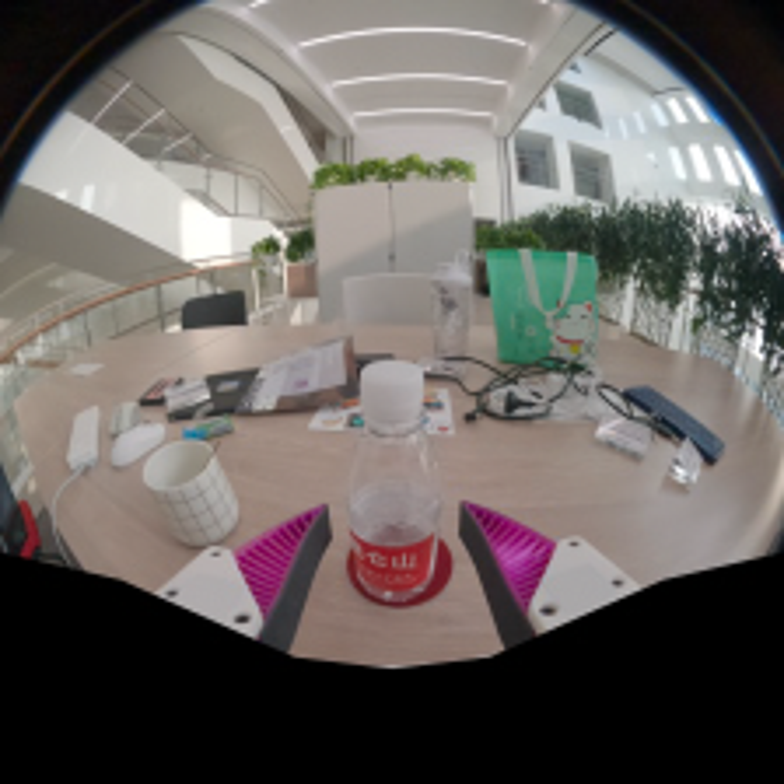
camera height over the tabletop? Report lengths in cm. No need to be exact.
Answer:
23
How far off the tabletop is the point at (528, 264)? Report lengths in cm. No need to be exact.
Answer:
22
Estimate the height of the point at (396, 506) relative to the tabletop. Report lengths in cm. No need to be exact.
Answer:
12
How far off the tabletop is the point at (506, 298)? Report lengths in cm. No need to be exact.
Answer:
14
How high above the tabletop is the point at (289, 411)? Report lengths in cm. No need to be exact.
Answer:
0
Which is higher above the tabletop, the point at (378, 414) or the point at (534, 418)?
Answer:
point at (378, 414)
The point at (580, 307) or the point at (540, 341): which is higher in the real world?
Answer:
point at (580, 307)
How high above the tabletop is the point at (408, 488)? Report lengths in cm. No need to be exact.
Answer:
13
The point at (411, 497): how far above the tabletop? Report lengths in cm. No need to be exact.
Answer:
12
